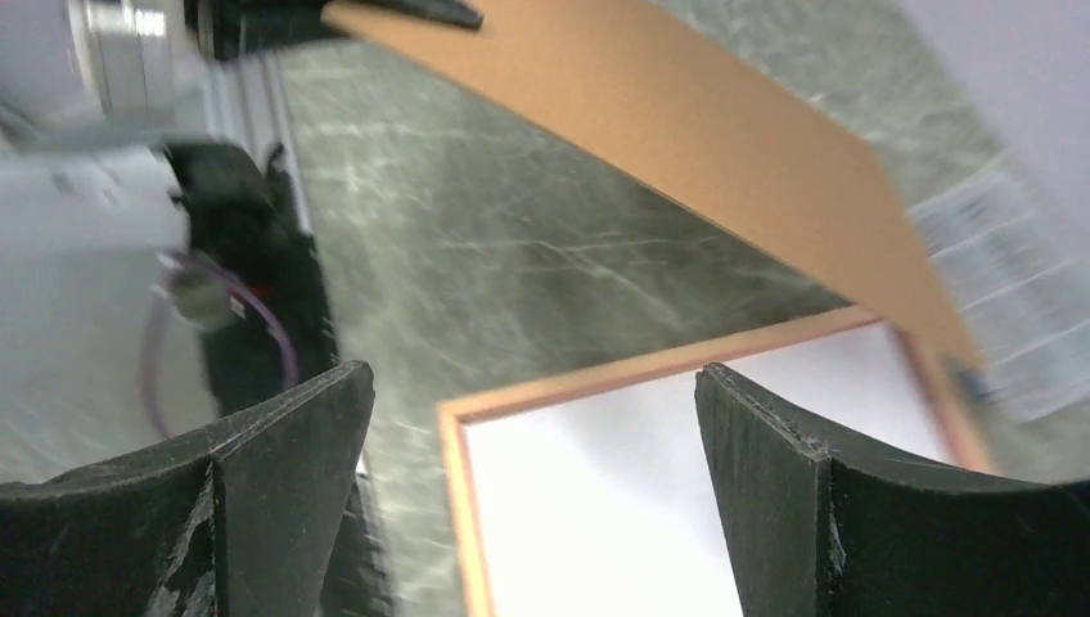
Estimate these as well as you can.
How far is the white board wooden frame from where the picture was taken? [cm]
47.4 centimetres

